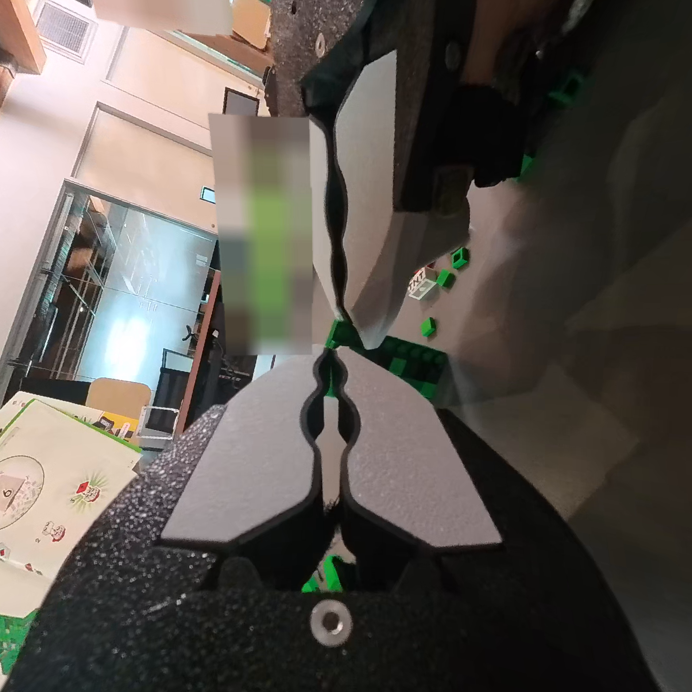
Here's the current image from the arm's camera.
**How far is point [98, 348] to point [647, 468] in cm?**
Roughly 420.7 cm.

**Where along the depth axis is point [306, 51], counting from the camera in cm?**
Roughly 13.4 cm.

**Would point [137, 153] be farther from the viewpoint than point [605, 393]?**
Yep.

